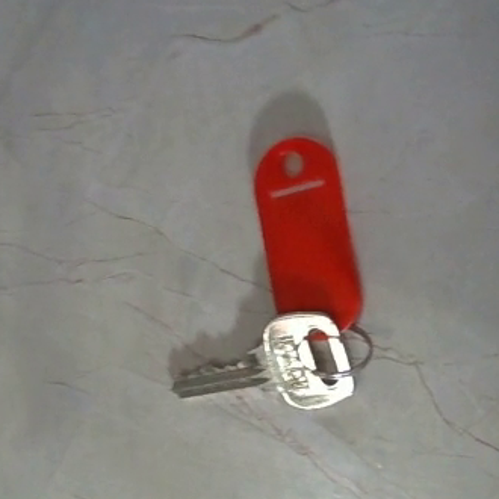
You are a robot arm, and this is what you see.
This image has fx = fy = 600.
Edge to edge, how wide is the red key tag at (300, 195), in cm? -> 2.1 cm
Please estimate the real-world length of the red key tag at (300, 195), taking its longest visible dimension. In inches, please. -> 1.7 in
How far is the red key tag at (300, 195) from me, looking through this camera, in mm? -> 143 mm
